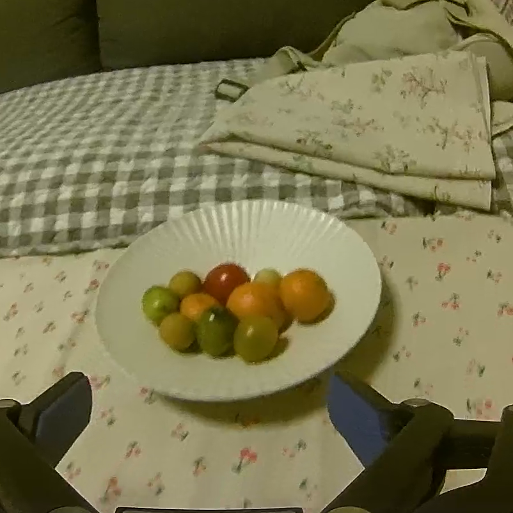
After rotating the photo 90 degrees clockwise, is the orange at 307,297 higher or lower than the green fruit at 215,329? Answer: lower
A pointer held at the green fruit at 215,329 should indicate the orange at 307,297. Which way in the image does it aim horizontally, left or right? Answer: right
